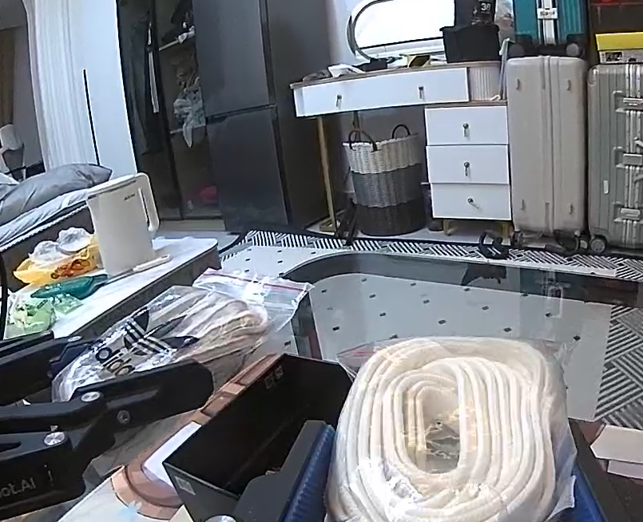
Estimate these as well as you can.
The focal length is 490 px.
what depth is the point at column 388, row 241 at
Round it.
2.2 m

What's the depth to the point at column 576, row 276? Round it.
0.6 m

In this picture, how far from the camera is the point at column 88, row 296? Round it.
1.1 m

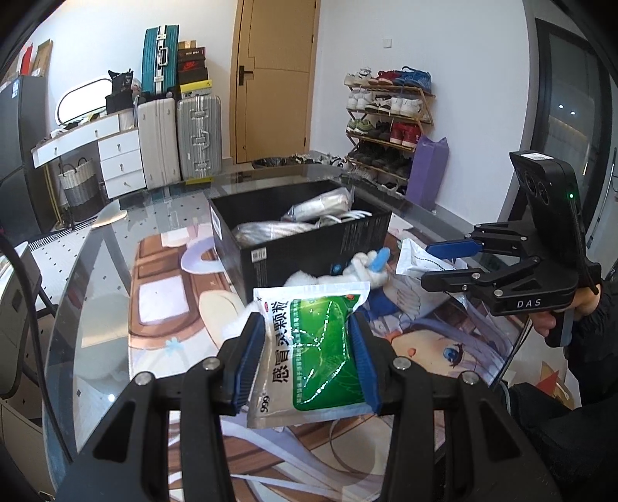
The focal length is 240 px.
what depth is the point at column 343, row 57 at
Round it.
1.7 m

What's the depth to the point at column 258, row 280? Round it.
0.2 m

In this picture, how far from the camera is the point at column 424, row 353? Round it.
0.2 m

